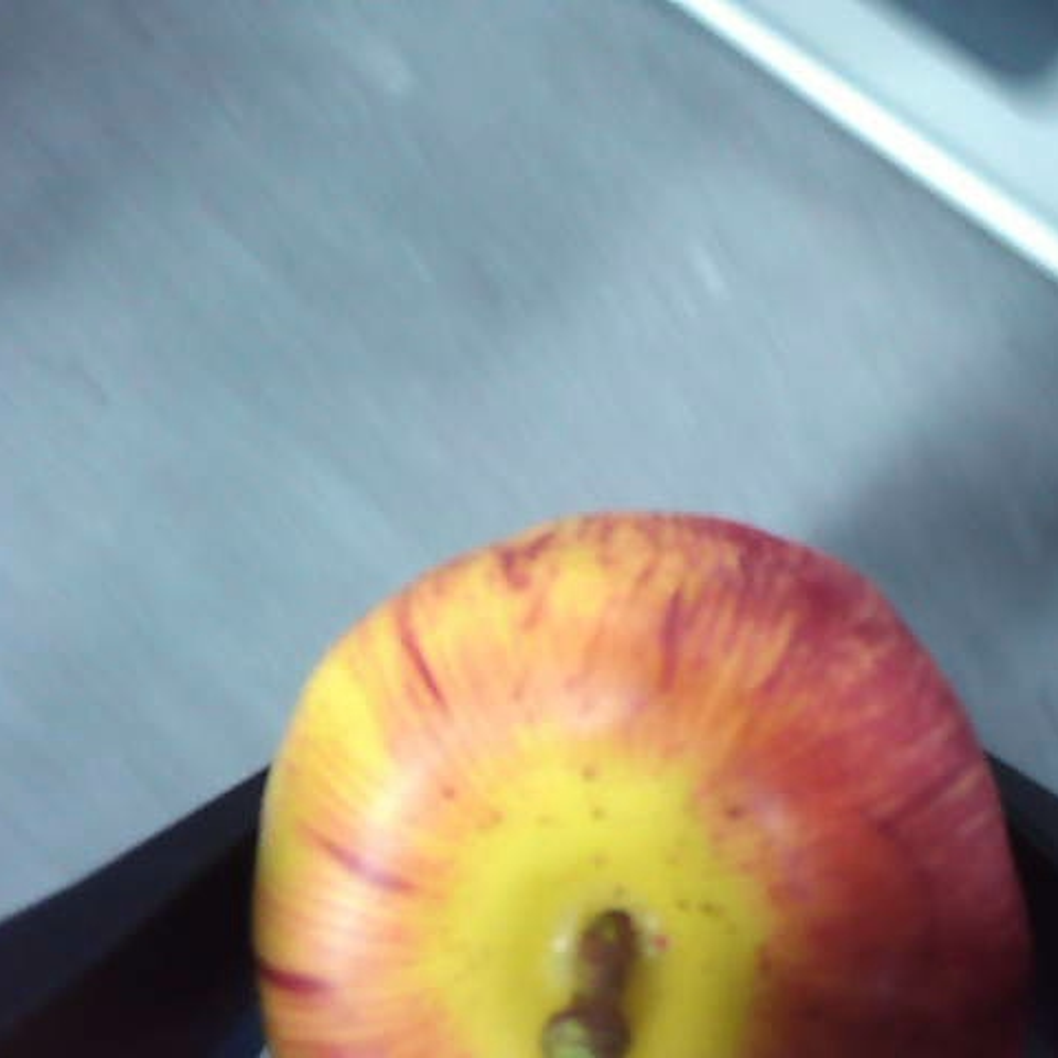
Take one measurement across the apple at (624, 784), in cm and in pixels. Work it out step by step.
True size: about 5.7 cm
Opposite edges: (267, 784), (992, 784)
Size in pixels = 992 - 267 = 725 px
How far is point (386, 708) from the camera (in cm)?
7.2
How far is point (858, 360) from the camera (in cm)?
30.1
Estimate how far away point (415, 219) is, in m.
0.308
